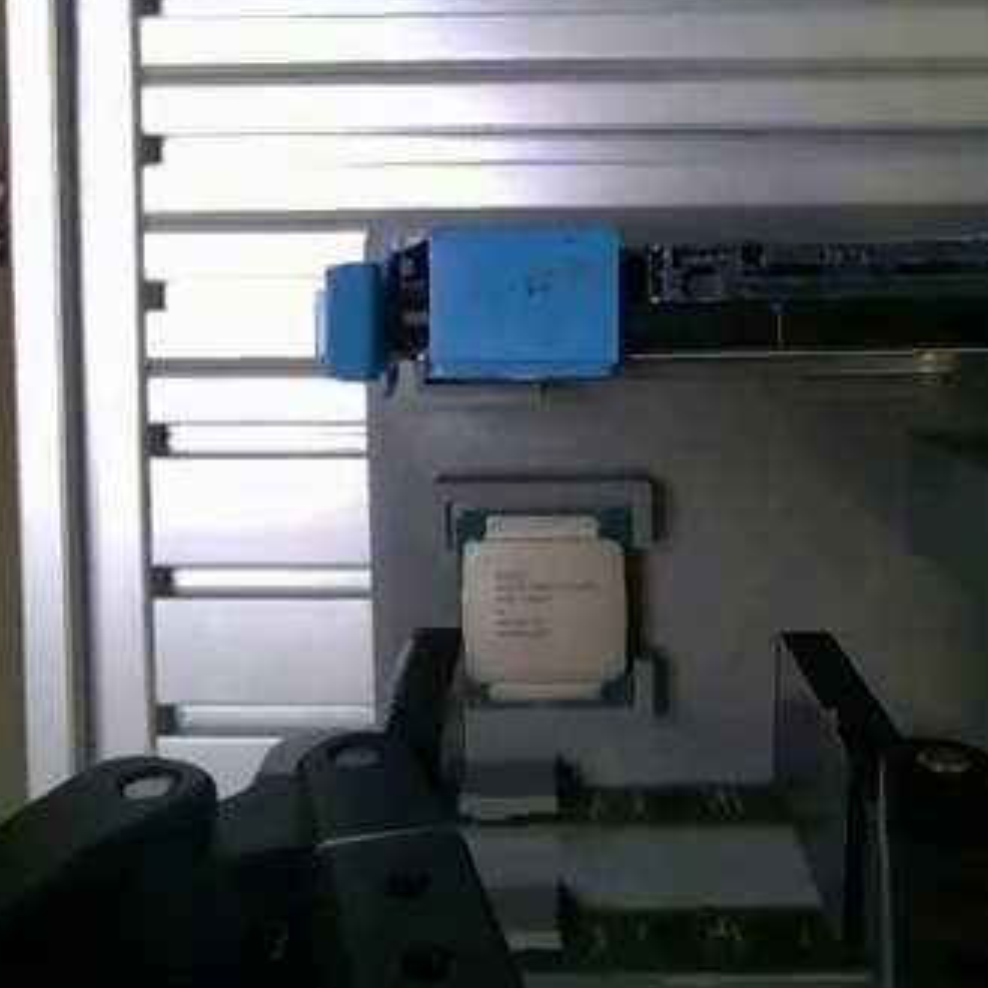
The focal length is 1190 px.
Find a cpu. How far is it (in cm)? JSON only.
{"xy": [542, 608], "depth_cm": 30.1}
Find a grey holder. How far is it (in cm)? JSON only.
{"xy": [770, 494], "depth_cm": 31.3}
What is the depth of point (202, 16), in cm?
31.9
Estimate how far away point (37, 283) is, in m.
0.319
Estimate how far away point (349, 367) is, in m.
0.155
